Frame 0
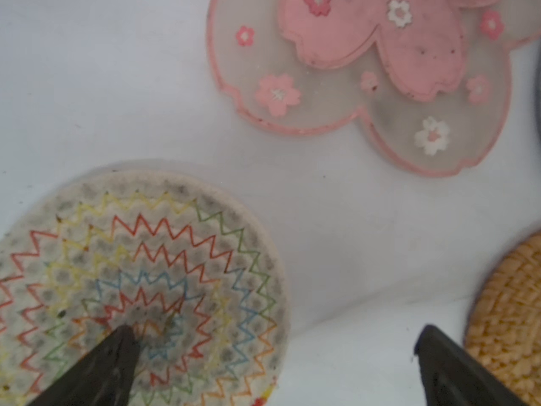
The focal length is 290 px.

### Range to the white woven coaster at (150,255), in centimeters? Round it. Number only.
10

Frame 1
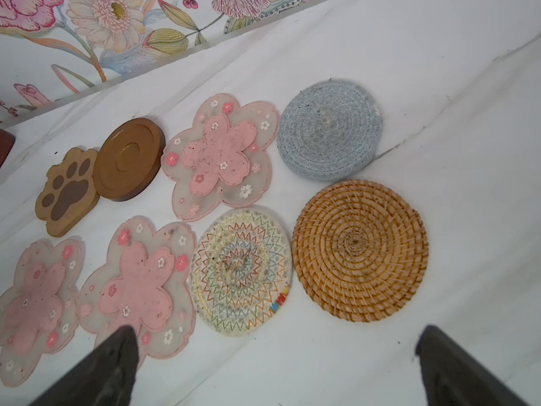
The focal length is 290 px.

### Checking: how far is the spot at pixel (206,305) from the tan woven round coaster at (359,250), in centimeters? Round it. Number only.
14

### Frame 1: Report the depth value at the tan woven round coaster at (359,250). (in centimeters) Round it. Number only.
23

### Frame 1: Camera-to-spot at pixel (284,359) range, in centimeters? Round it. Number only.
24

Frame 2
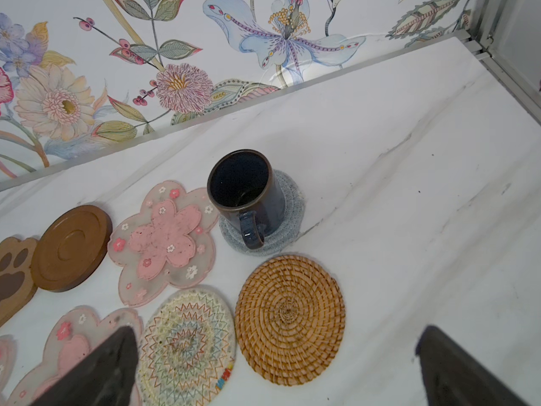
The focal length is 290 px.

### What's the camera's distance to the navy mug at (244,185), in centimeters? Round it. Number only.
32

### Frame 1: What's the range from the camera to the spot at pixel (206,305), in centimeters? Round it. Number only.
27

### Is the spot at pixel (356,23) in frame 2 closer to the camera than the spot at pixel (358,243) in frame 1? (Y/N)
N

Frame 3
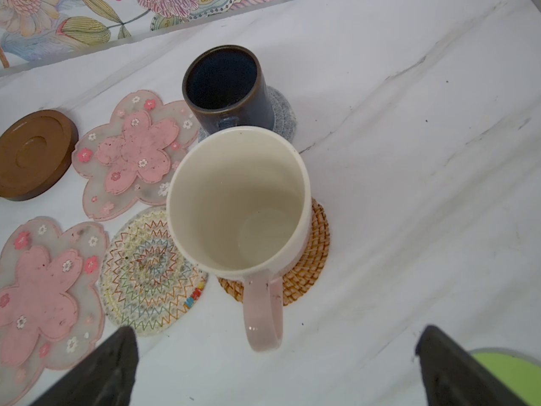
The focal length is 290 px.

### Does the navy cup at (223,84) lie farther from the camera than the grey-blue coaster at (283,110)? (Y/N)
N

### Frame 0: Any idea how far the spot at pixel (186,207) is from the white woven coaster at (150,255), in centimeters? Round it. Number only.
2

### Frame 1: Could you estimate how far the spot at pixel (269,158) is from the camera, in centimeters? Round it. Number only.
30

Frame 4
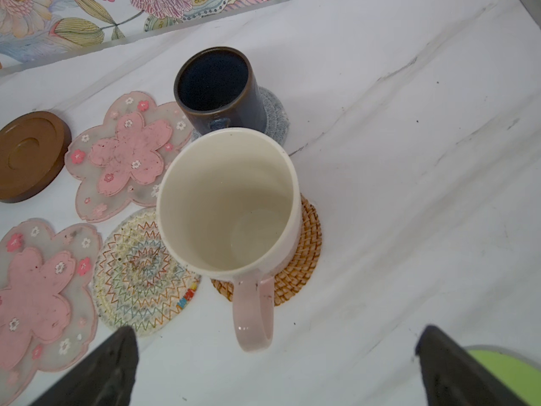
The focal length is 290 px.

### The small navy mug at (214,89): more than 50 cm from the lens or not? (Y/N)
N

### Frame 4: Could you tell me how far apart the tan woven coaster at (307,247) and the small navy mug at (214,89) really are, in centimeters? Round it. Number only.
15

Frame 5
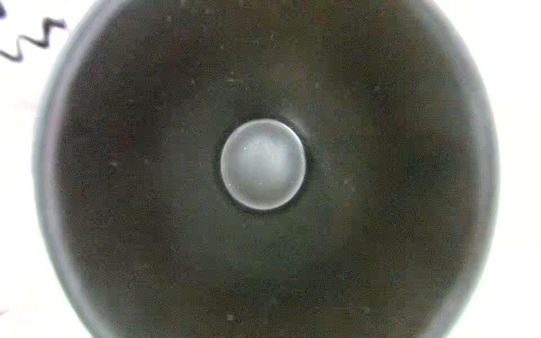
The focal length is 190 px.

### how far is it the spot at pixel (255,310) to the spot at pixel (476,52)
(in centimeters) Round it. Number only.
23

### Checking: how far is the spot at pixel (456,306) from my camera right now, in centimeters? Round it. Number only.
5

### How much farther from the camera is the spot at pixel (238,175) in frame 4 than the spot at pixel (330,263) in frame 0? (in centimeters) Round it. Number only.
10

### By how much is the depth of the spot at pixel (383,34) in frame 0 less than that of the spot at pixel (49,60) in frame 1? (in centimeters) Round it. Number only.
37

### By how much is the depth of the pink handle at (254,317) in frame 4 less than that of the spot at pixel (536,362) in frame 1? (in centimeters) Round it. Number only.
3

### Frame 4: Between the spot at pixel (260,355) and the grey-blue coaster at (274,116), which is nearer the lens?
spot at pixel (260,355)

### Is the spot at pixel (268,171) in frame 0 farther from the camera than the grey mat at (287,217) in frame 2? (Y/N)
N

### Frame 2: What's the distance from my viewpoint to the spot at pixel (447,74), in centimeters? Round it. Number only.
37

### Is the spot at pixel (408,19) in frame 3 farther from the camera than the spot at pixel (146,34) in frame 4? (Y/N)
N

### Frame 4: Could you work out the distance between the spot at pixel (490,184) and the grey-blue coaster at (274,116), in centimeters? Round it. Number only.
20

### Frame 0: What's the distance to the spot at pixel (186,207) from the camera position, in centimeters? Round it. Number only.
10

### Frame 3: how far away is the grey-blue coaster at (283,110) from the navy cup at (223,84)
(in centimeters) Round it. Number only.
7

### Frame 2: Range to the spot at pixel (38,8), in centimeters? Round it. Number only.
34

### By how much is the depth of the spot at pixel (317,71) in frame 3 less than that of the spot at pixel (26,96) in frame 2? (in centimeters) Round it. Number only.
11

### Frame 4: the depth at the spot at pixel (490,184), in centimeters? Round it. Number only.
24

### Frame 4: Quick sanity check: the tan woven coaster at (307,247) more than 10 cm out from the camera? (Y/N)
Y

